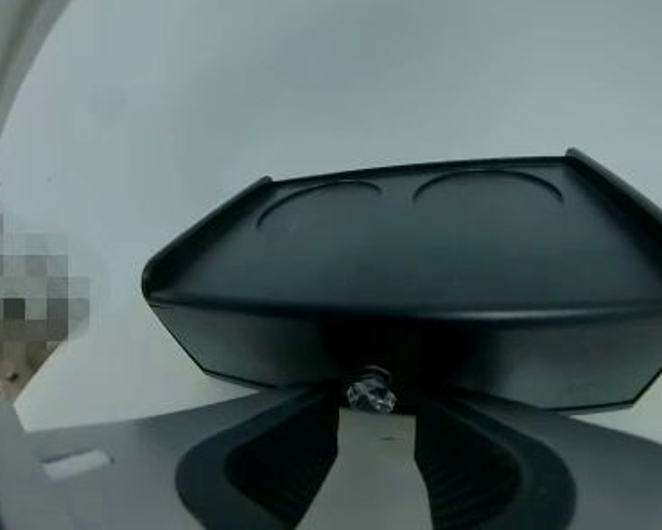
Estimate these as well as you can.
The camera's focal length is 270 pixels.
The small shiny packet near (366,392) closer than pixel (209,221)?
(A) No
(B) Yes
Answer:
(B)
